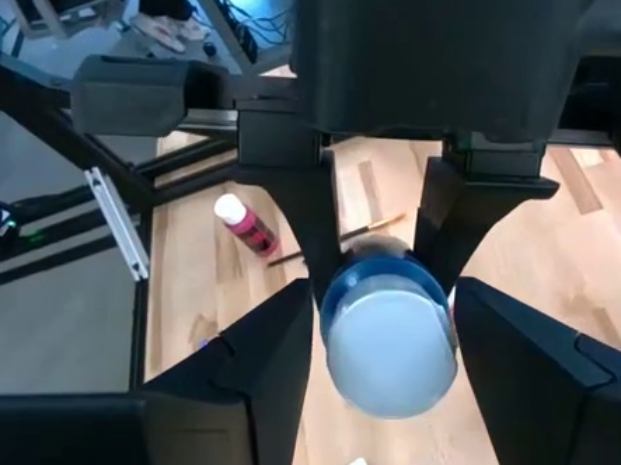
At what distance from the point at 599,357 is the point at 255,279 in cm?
50.4

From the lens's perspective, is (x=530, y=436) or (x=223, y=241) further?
(x=223, y=241)

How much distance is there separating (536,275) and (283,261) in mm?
279

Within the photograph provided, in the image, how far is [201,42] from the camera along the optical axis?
220.9 centimetres

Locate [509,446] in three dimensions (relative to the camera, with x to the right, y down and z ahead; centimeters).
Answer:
(3.5, 3.7, 7.7)

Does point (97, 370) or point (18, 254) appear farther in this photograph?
point (97, 370)

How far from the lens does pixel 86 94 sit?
124mm

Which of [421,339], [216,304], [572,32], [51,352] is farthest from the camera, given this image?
[51,352]

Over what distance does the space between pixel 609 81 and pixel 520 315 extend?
0.09 m

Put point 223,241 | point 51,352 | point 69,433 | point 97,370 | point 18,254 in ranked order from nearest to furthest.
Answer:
point 69,433 → point 223,241 → point 18,254 → point 97,370 → point 51,352

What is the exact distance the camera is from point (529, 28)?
0.07m

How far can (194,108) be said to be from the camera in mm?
130

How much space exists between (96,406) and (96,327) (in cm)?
185.3

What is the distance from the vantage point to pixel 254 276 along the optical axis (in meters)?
0.56

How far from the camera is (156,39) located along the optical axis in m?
2.00

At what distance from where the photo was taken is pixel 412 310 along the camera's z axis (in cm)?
9.2

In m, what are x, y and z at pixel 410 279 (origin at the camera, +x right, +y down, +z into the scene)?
(0.024, 0.011, 0.110)

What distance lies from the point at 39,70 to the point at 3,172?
226.1cm

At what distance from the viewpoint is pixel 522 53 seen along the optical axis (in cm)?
6.8

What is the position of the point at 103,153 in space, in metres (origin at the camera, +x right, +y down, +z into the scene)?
(-0.250, -0.096, 0.574)

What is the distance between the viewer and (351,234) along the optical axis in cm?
53.1

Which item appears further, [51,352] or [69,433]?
[51,352]

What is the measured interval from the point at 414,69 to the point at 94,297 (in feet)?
6.26
